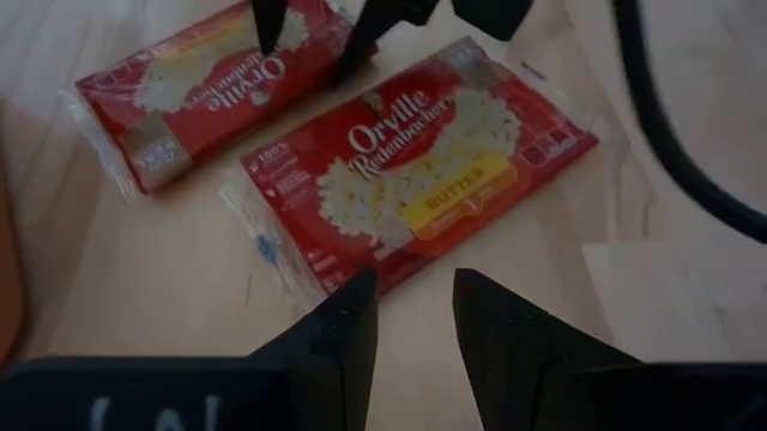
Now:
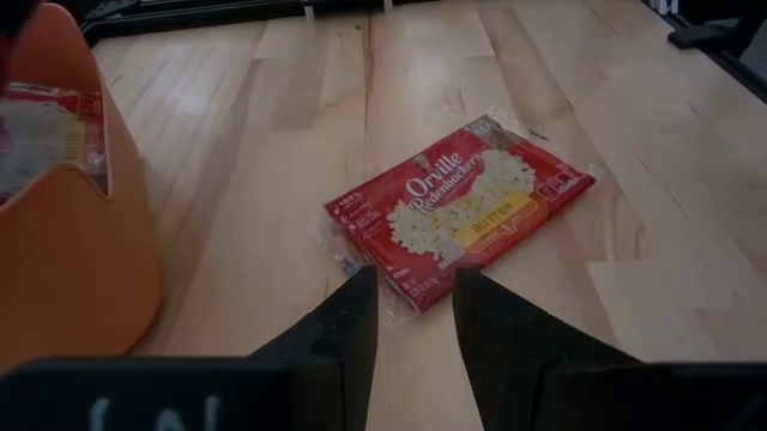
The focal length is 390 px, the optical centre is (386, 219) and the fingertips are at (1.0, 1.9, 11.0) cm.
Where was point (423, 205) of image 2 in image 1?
[368, 166]
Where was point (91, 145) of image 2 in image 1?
out of view
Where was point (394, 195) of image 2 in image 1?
[331, 149]
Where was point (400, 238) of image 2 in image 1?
[331, 213]
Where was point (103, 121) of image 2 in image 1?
out of view
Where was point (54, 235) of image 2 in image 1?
out of view
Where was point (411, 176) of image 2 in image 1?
[357, 122]
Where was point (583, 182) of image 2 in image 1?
[581, 144]
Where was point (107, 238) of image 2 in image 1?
out of view
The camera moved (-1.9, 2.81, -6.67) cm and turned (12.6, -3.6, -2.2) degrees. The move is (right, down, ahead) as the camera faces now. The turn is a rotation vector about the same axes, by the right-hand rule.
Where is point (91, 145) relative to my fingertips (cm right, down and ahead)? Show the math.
Match in image 1: out of view, so can't triangulate
Estimated depth ≈ 24.6 cm
Right of the camera ≈ -18.9 cm
Down from the camera ≈ -4.7 cm
Offset = (right, down, depth) − fingertips = (-18.9, -4.7, 24.6) − (1.0, 1.9, 11.0) = (-19.9, -6.6, 13.6) cm
Would closing now pinch that exact spot? no
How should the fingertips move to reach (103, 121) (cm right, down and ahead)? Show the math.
Match in image 1: out of view, so can't triangulate
Estimated depth ≈ 25.6 cm
Right of the camera ≈ -18.9 cm
Down from the camera ≈ -6.5 cm
Offset = (right, down, depth) − fingertips = (-18.9, -6.5, 25.6) − (1.0, 1.9, 11.0) = (-19.9, -8.4, 14.6) cm
Would closing now pinch that exact spot? no
